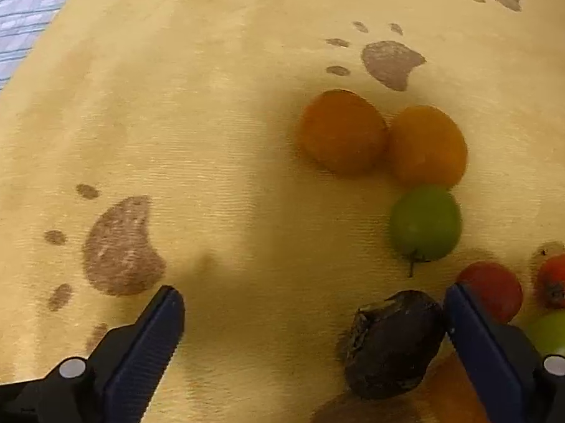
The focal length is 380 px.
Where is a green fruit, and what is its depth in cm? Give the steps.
Position in the image: (426, 223)
Edges: (416, 188), (432, 261)
Span in pixels = sqrt((432 - 416)^2 + (261 - 188)^2) = 75 px
Real span ≈ 2.8 cm
Depth = focal length * real span / span in pixels = 380 * 2.8 / 75 = 14.2 cm
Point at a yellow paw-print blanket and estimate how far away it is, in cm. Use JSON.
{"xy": [223, 123], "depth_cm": 17.7}
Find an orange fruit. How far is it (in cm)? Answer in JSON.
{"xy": [459, 404], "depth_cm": 10.2}
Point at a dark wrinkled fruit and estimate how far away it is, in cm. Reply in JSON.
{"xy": [394, 344], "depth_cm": 10.6}
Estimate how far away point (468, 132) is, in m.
0.186
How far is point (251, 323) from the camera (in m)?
0.131
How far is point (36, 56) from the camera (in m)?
0.211
